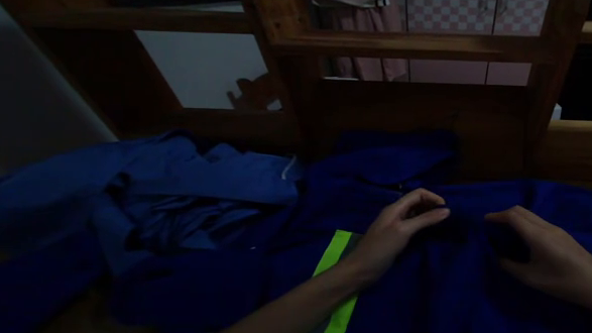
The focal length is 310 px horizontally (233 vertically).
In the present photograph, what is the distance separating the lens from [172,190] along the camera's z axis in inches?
18.19

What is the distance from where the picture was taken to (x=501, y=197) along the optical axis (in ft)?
1.09

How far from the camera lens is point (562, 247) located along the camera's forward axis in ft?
0.70

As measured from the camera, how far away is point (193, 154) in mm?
491

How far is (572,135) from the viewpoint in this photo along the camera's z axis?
1.154ft

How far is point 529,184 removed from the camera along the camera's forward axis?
1.101 ft

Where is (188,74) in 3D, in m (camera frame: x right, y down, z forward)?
(-0.305, -0.386, 1.204)

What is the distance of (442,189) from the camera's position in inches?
14.63

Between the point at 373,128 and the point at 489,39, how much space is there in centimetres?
28.4

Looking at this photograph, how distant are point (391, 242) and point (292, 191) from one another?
20.4 cm

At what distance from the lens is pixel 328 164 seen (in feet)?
1.49

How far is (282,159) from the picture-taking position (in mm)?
498

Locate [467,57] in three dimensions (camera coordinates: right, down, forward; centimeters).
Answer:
(18.6, -17.1, 31.8)

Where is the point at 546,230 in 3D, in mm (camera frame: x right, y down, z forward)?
(210, 82, 225)
